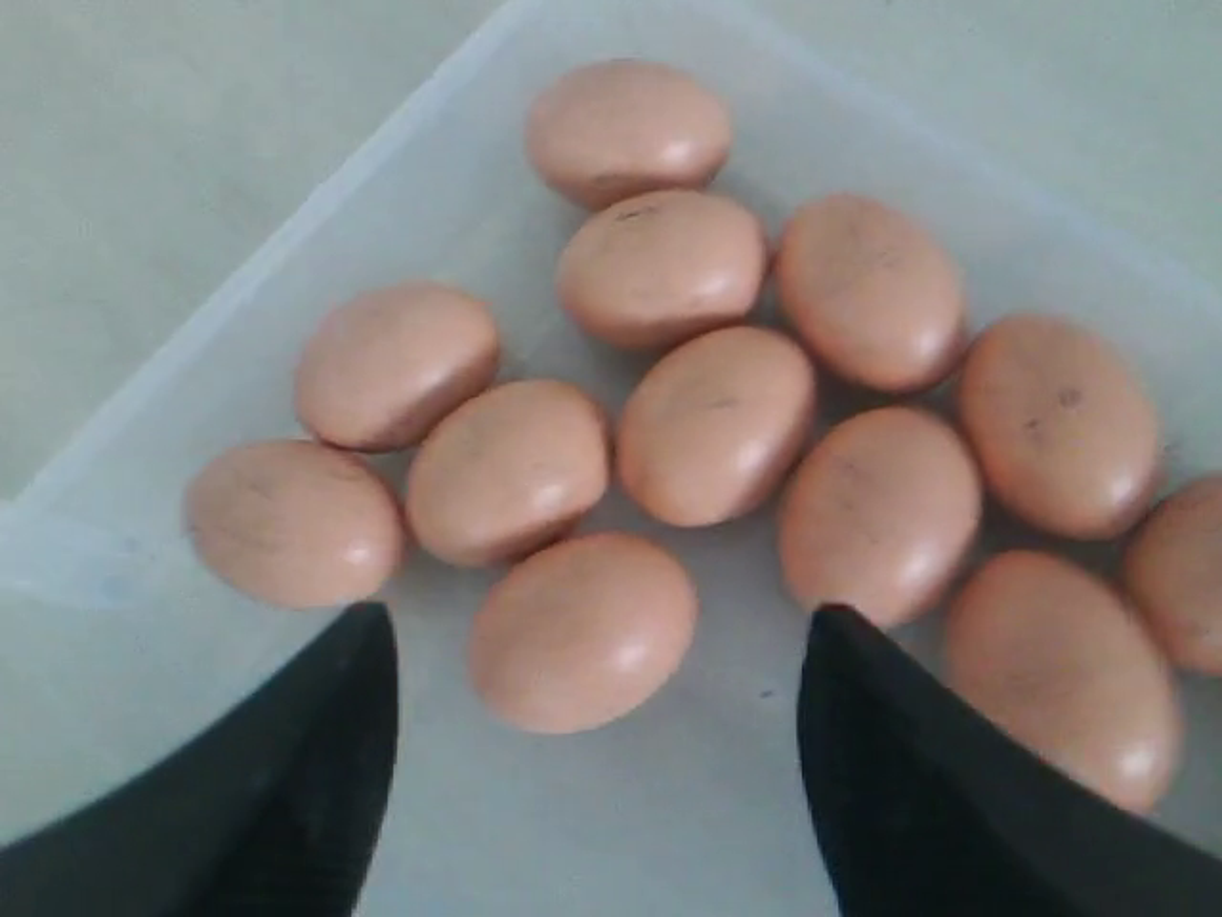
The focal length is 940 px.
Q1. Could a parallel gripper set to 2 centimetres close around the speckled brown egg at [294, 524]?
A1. no

